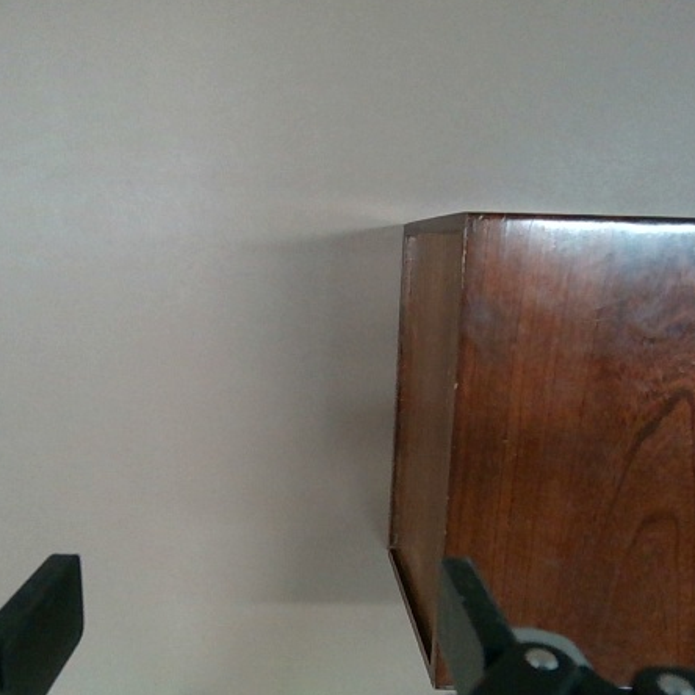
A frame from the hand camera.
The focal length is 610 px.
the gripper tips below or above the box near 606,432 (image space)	below
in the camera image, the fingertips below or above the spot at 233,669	above
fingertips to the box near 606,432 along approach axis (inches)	9.9
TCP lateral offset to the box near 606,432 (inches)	right by 8.8
